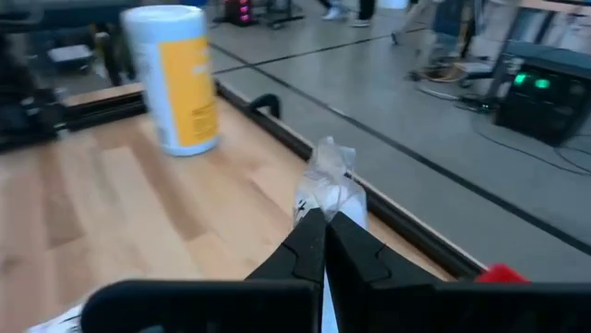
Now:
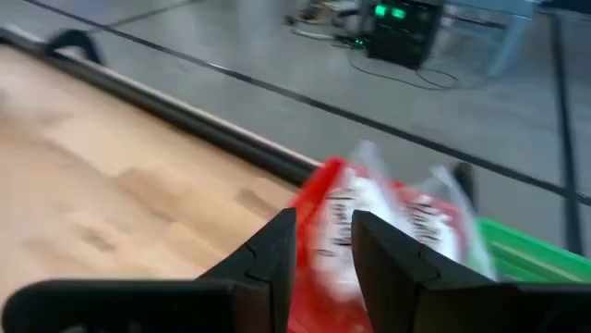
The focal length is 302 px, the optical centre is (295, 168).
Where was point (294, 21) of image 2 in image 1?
[418, 78]
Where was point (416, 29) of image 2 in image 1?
[562, 102]
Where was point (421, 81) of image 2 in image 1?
[560, 161]
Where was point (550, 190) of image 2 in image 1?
out of view
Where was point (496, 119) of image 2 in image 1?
out of view
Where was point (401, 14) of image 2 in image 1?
[545, 84]
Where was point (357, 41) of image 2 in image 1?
[484, 105]
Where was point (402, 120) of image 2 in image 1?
[528, 201]
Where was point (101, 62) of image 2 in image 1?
[279, 117]
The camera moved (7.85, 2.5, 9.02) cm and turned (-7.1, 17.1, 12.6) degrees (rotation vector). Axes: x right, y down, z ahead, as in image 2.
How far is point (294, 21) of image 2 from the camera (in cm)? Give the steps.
Match in image 1: (418, 78)
Lens distortion: small
Without the rotation = (418, 78) rotated by (7.1, -17.1, -12.6) degrees = (300, 28)
Shift in y = 28 - 21 = 7 px, too small to triangulate
Depth ≈ 328.5 cm
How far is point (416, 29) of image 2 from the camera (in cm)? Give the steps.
Match in image 1: (562, 102)
Lens distortion: small
Without the rotation = (562, 102) rotated by (7.1, -17.1, -12.6) degrees = (419, 36)
Shift in y = 36 - 29 = 7 px, too small to triangulate
Depth ≈ 245.2 cm
